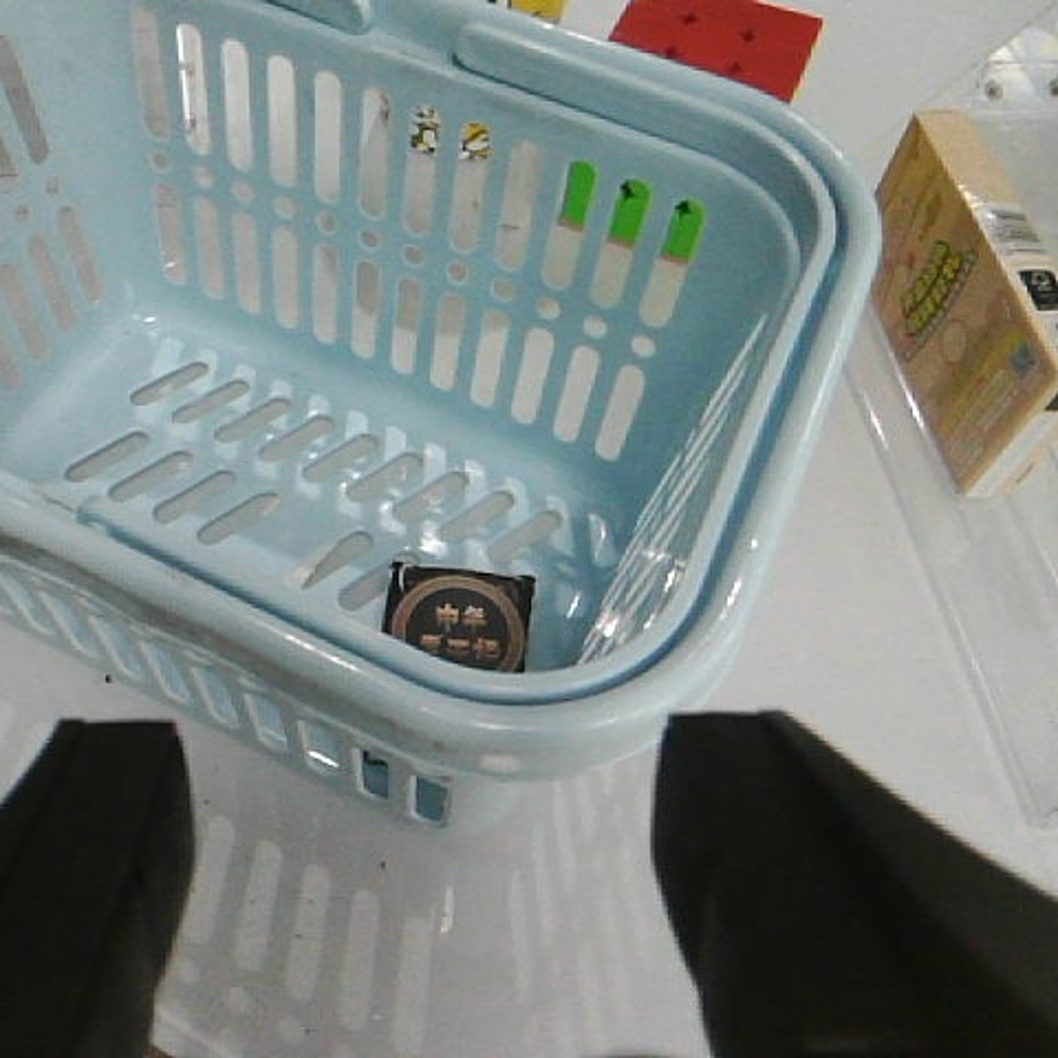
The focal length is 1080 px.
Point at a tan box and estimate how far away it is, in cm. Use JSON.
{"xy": [1001, 358], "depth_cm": 43.8}
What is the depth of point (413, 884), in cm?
38.0
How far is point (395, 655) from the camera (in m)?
0.22
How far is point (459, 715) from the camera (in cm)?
21.7
